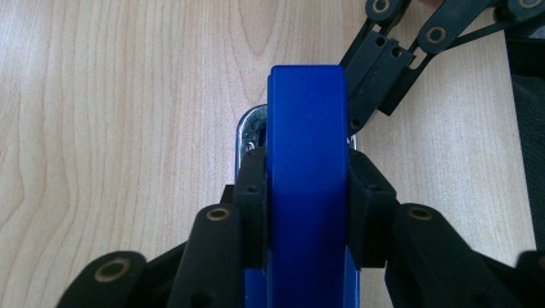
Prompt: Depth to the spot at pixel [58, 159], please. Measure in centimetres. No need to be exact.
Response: Its depth is about 14cm.

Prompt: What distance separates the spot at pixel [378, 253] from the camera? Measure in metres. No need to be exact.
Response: Close to 0.07m.

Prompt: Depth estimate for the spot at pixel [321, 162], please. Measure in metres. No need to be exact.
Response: That's 0.07m.

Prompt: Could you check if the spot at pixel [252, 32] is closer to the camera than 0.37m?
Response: yes

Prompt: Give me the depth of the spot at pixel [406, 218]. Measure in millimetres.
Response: I'd estimate 61mm.

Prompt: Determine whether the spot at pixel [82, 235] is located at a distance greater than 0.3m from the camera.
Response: no

